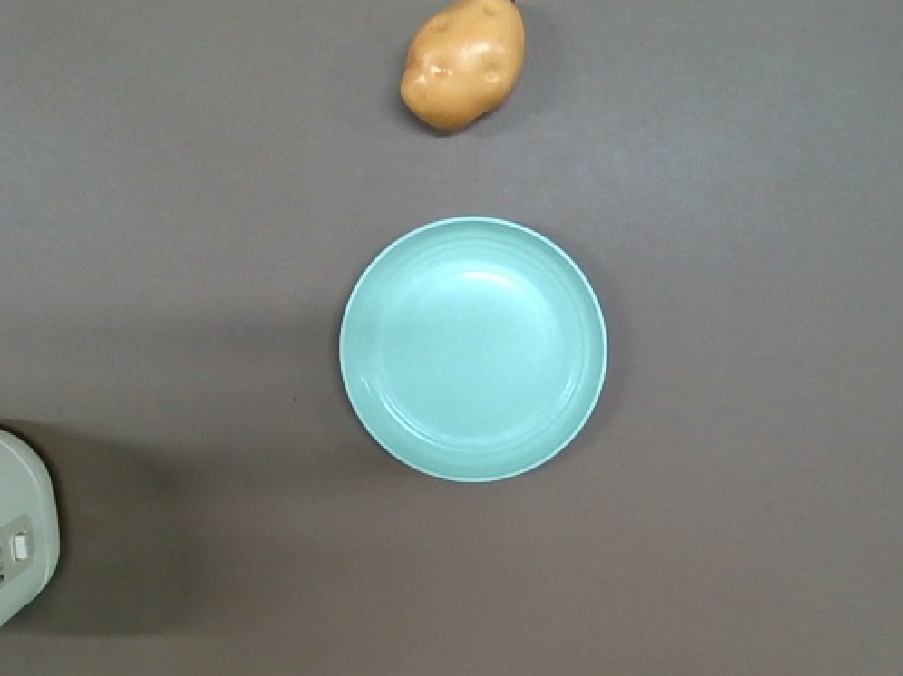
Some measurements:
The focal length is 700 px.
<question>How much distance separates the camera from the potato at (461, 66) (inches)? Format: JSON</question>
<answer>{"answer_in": 17.6}</answer>
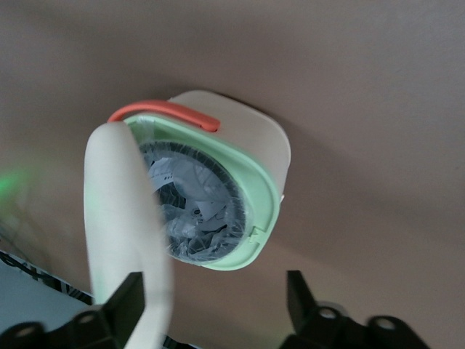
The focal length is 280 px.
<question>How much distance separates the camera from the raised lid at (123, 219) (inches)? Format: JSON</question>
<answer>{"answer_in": 8.3}</answer>
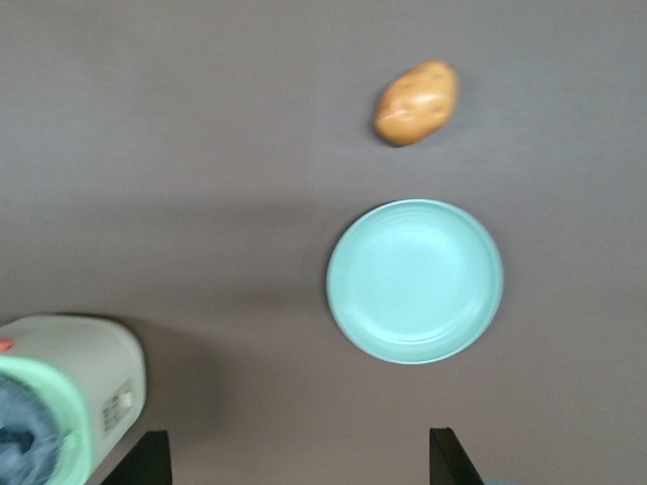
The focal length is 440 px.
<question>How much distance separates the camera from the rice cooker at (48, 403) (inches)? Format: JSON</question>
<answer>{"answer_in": 16.4}</answer>
